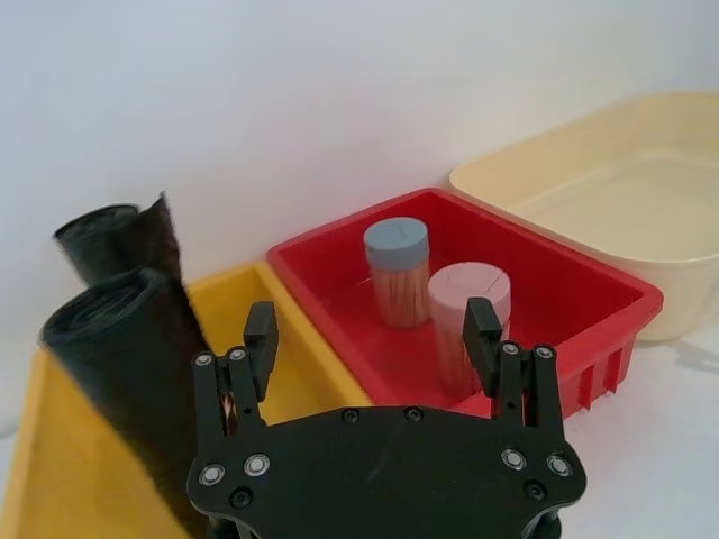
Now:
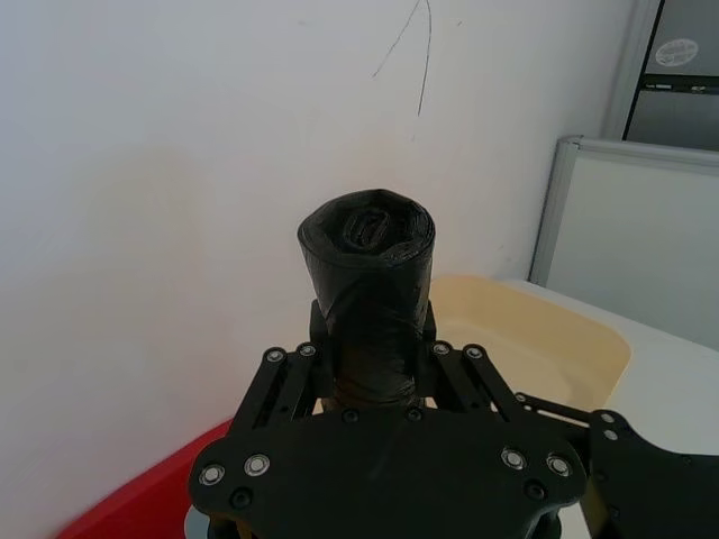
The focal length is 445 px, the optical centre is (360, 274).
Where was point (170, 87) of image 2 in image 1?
out of view
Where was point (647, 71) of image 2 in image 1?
out of view
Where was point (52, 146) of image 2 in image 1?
out of view
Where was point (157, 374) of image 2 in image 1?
[343, 127]
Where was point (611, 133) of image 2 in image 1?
out of view
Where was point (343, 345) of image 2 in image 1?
moved
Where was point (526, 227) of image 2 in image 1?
out of view
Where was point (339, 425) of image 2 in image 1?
on the gripper
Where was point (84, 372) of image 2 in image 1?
[287, 105]
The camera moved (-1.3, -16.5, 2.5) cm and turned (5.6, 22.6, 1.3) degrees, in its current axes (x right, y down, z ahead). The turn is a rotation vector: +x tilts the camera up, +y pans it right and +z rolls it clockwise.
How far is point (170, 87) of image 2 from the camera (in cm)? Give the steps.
Match in image 1: out of view, so can't triangulate
Depth ≈ 27.8 cm
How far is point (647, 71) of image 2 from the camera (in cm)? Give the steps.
Match in image 1: out of view, so can't triangulate
Depth ≈ 87.6 cm
